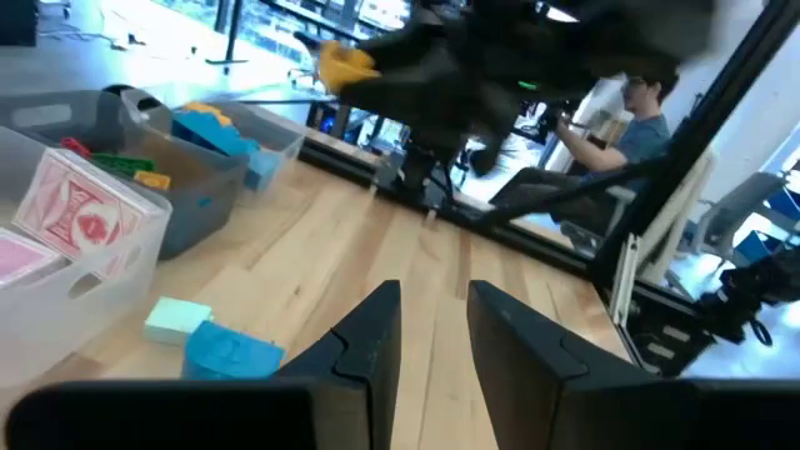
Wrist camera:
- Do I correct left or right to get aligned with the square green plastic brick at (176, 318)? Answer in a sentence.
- That's left.
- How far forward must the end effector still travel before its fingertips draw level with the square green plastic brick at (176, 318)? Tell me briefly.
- Around 16.8 cm forward.
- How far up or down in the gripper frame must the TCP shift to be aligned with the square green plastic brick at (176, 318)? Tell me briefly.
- 11.4 cm down relative to the gripper axis.
